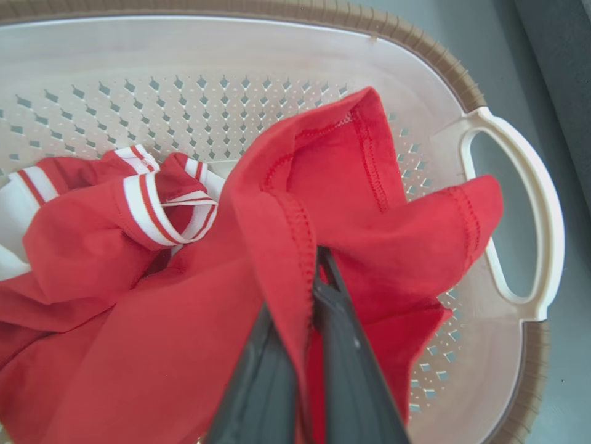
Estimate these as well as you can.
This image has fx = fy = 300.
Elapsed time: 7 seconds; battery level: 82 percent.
Prompt: Give me the depth of the striped garment seen at (157, 210).
Response: Approximately 17.8cm.

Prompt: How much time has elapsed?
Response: The elapsed time is 7 seconds.

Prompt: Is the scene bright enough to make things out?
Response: Yes, the scene is evenly lit and the main items are easy to make out.

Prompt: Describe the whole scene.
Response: A light plastic basket with a perforated side and a brownish rim sits on a grey surface. Red clothing lies inside it, some of it with white striped trim. Dark gripper fingers reach in from the bottom of the view.

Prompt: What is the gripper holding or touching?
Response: A piece of red fabric

